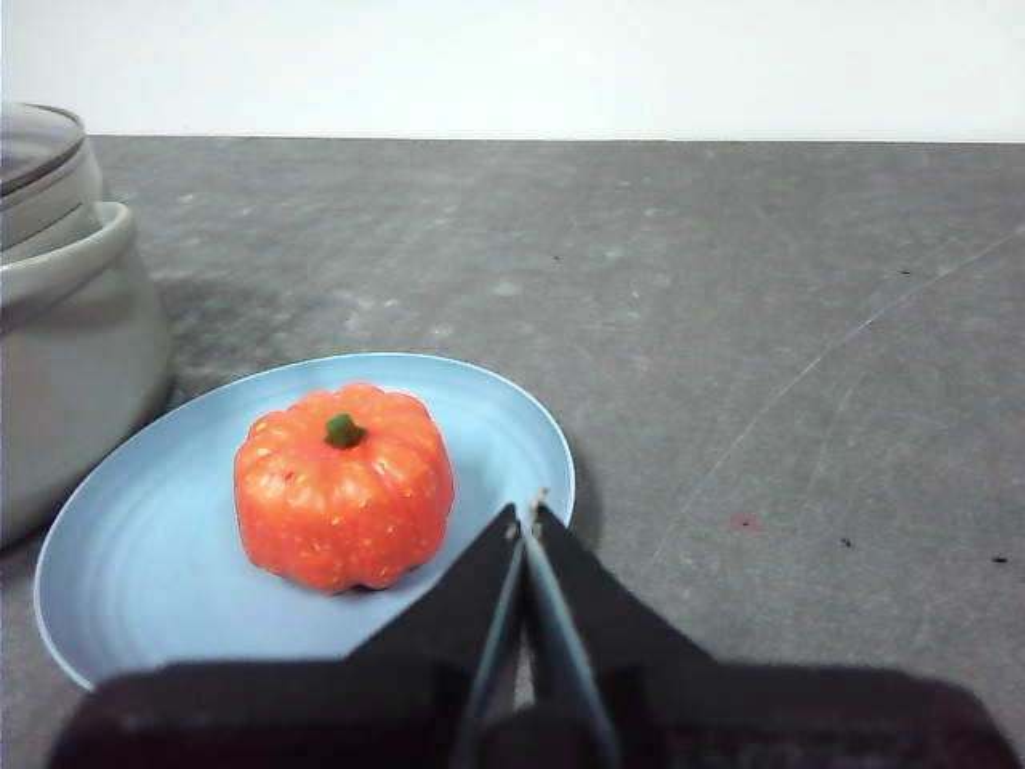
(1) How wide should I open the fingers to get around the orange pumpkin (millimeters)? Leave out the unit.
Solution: 74
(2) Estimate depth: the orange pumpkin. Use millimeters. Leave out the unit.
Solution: 242
